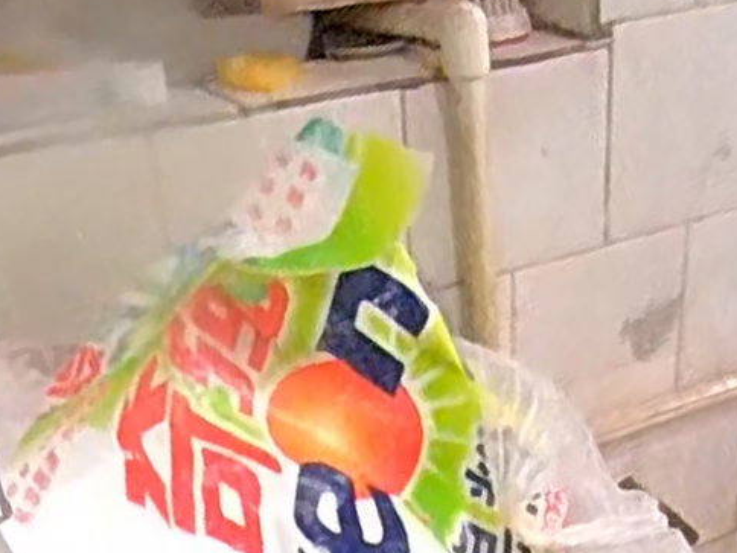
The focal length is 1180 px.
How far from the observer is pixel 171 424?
1.849 ft

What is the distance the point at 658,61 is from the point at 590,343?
0.197 meters

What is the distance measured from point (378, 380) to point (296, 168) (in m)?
0.119

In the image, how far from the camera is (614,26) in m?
0.733

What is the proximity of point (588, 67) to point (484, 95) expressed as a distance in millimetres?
86

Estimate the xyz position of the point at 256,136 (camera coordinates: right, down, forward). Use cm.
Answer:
(-5.9, -7.5, 65.9)

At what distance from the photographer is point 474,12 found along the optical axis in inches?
26.38

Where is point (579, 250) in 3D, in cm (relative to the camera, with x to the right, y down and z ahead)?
(14.3, -1.7, 79.4)

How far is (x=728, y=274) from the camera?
0.870 meters

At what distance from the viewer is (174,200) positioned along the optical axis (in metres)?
0.651

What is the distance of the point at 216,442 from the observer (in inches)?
22.42

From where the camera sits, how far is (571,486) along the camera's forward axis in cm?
67.2

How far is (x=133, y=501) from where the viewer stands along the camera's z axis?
1.717 ft

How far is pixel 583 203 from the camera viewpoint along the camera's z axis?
78.3cm

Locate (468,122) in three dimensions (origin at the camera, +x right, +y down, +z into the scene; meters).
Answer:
(0.060, -0.089, 0.701)
